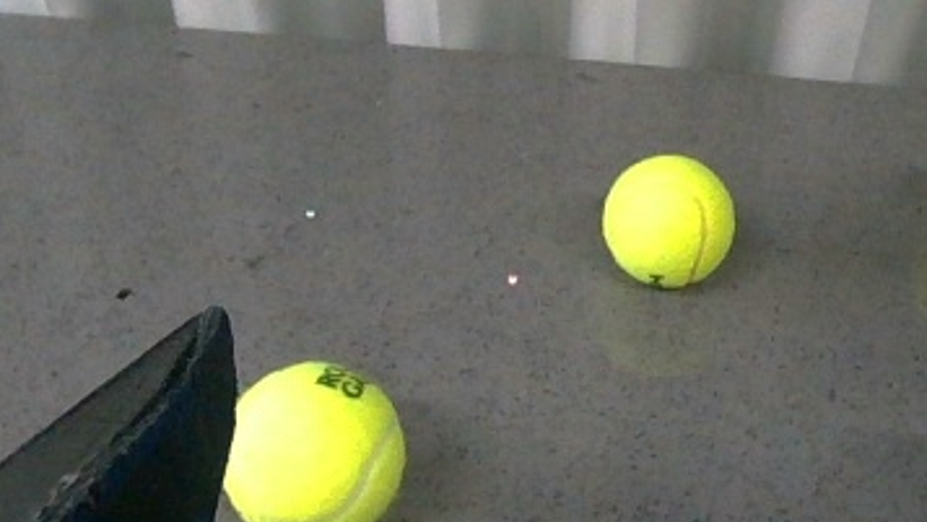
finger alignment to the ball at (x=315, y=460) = 3.6 inches left, then 8.3 inches down.
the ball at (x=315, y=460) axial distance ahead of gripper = 7.1 inches.
